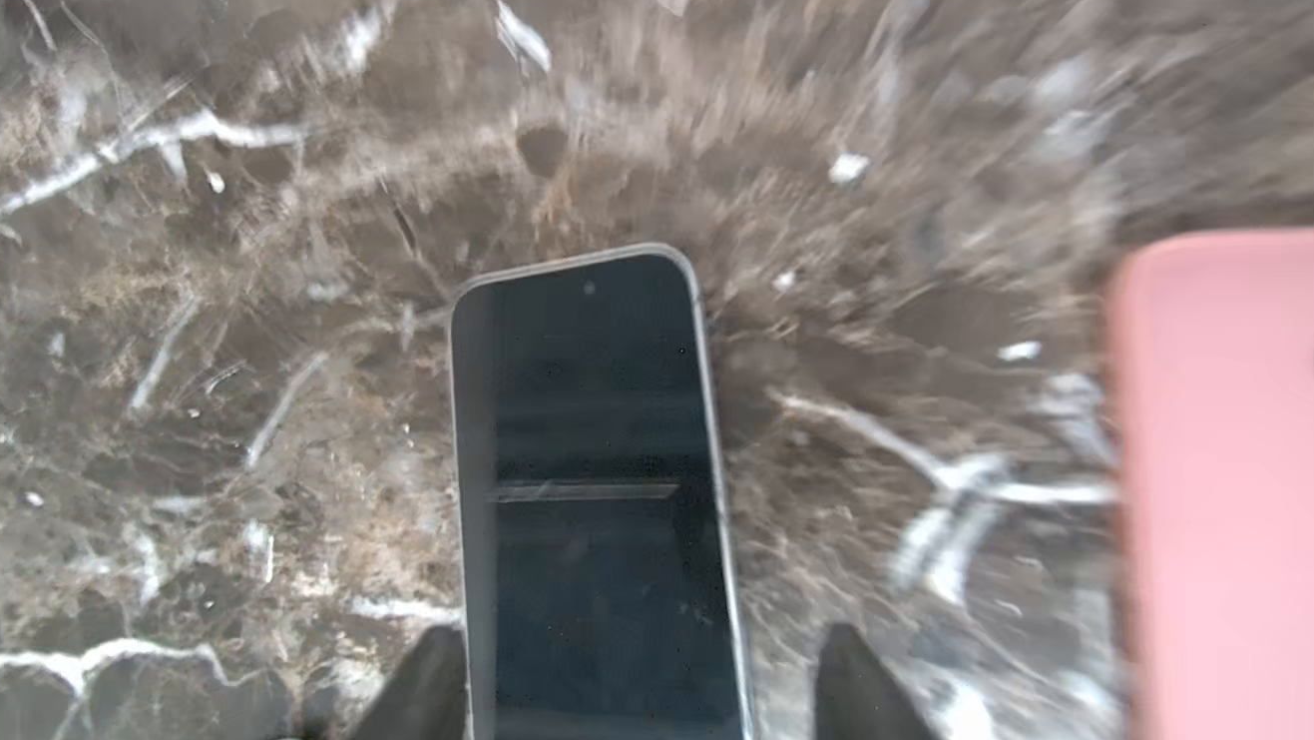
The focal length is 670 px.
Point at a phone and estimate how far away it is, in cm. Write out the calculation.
Location: (613, 738)
Endpoints: (464, 587), (731, 562)
Size in pixels = √((731 - 464)² + (587 - 562)²) = 268 px
Real size ≈ 7.0 cm
Distance from the camera = focal length · real size / size in pixels = 670 · 7.0 / 268 = 17.5 cm
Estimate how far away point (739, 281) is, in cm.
17.6
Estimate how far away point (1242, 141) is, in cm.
15.0
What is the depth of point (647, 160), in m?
0.189
